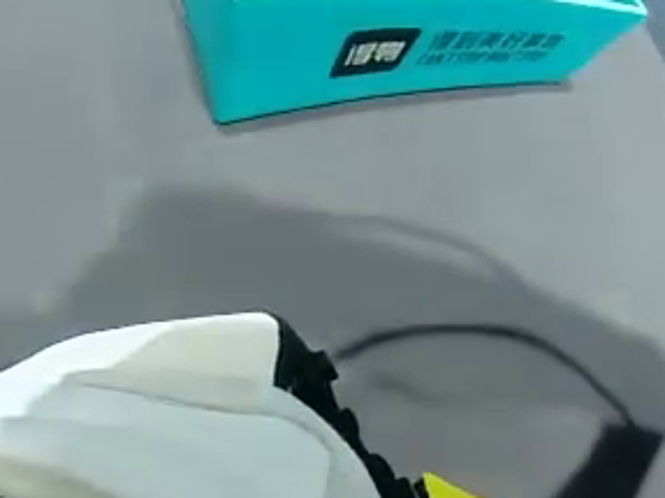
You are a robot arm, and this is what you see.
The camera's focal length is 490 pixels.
Q: please estimate depth for the spot at pixel x=473, y=242
Report lengths in inches. Tell me briefly.
A: Approximately 15.5 inches.
Q: please estimate depth for the spot at pixel x=636, y=96
Report lengths in inches. Tell me briefly.
A: Approximately 20.5 inches.
Q: please estimate depth for the spot at pixel x=179, y=221
Report lengths in inches. Tell me briefly.
A: Approximately 13.2 inches.
Q: please estimate depth for the spot at pixel x=645, y=422
Report lengths in inches. Tell me briefly.
A: Approximately 15.7 inches.
